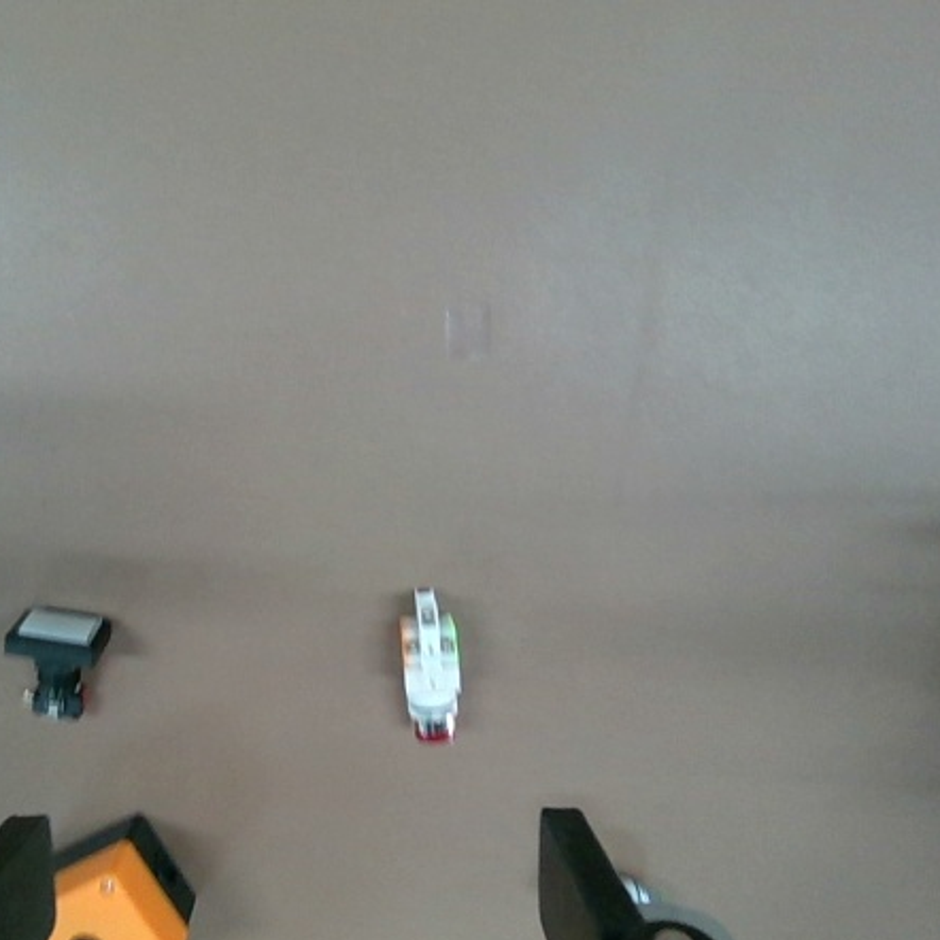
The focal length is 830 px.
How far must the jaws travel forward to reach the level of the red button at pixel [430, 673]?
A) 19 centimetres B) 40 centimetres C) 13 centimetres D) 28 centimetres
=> D)
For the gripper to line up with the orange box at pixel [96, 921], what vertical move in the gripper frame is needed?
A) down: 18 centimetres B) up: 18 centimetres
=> A)
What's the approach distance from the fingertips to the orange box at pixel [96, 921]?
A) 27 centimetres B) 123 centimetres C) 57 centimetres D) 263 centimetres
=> A)
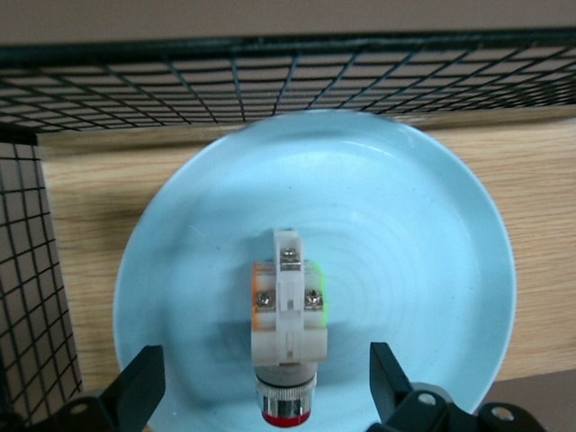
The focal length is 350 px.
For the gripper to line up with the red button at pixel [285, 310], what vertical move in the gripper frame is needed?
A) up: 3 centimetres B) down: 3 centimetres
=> A)
